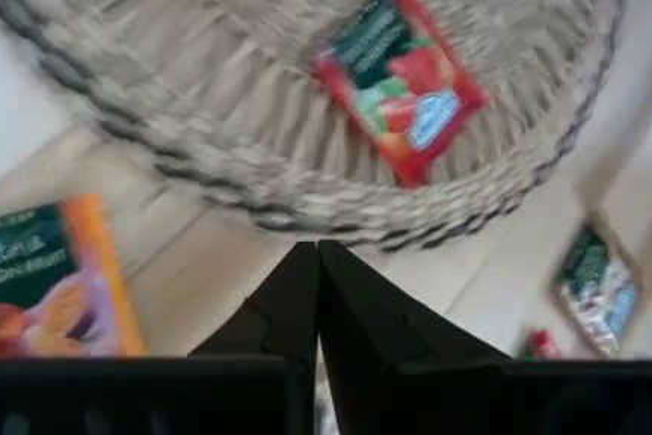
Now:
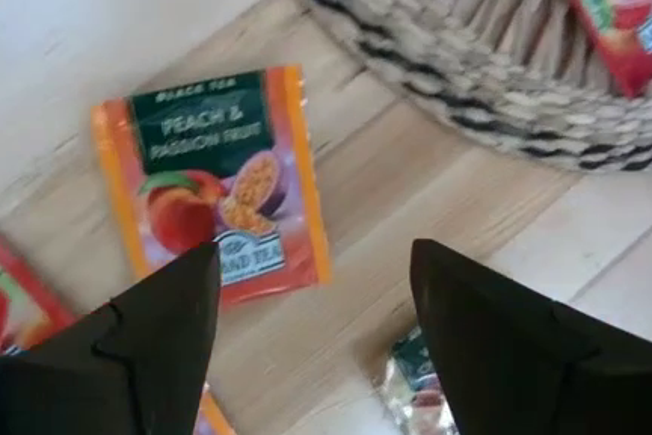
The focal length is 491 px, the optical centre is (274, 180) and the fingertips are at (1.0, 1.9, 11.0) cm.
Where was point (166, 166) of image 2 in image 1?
out of view
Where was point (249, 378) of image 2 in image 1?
out of view
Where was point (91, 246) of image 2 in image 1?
out of view
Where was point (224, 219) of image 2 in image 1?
[31, 348]
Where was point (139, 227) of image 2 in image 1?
out of view
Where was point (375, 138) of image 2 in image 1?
[184, 249]
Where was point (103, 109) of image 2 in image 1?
out of view
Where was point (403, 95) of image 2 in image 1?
[208, 208]
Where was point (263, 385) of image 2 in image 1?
out of view
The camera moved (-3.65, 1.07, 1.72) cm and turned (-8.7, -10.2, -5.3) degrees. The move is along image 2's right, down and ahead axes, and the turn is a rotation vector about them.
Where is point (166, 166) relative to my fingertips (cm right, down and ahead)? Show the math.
Match in image 1: out of view, so can't triangulate
Estimated depth: about 15.1 cm
Right of the camera = (x - centre x) * depth / focal length = (166 - 274) * 15.1 / 491 = -3.3 cm
Down from the camera = (y - centre y) * depth / focal length = (166 - 180) * 15.1 / 491 = -0.4 cm
Offset = (right, down, depth) - fingertips = (-3.3, -0.4, 15.1) - (1.0, 1.9, 11.0) = (-4.3, -2.3, 4.1) cm
If I closed now, would that point be between the fingertips? no
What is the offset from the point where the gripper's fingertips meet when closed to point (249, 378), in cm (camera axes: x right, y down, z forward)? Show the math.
Match in image 1: out of view, so can't triangulate
Estimated depth: about 17.6 cm
Right of the camera = (x - centre x) * depth / focal length = (249 - 274) * 17.6 / 491 = -0.9 cm
Down from the camera = (y - centre y) * depth / focal length = (378 - 180) * 17.6 / 491 = 7.1 cm
Offset = (right, down, depth) - fingertips = (-0.9, 7.1, 17.6) - (1.0, 1.9, 11.0) = (-1.9, 5.2, 6.6) cm
If I closed now, would that point be between the fingertips? no
